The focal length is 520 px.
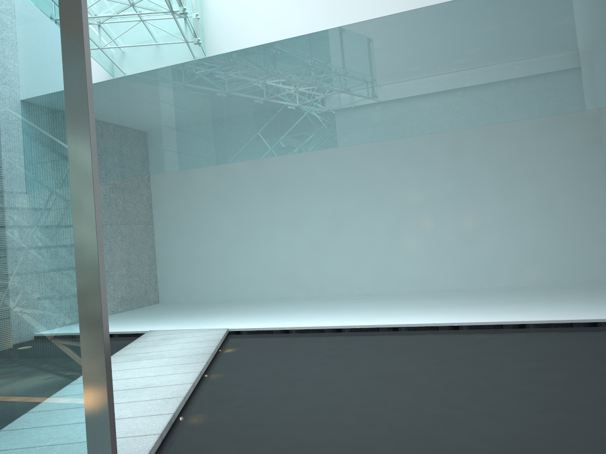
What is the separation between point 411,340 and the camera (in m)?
4.03

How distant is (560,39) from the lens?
13.3 ft

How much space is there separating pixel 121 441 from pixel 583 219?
18.3 feet

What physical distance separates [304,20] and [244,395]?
3.34 metres

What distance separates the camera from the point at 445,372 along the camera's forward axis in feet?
10.1

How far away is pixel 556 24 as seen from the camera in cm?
407

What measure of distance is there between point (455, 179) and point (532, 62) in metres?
2.52

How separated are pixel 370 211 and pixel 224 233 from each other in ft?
7.15

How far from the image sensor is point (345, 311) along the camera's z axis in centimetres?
541

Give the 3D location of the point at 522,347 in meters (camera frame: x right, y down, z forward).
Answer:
(1.47, 0.93, 3.50)

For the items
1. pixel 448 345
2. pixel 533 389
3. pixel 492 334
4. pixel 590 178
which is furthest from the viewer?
pixel 590 178

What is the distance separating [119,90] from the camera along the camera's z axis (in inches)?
217

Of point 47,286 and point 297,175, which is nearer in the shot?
point 47,286

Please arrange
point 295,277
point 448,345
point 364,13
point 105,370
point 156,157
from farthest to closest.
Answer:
1. point 295,277
2. point 156,157
3. point 364,13
4. point 448,345
5. point 105,370

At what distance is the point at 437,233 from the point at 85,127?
5433 mm

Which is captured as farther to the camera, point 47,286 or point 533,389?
point 533,389

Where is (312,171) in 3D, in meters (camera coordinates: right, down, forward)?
(0.13, -0.52, 7.18)

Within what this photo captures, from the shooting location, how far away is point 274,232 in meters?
7.35

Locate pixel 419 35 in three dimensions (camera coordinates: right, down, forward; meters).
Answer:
(0.98, -1.47, 4.43)

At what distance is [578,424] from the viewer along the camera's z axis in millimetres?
2141

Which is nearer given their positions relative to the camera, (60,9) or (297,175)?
(60,9)

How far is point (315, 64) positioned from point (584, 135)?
341cm

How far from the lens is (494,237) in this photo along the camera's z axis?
6344 millimetres
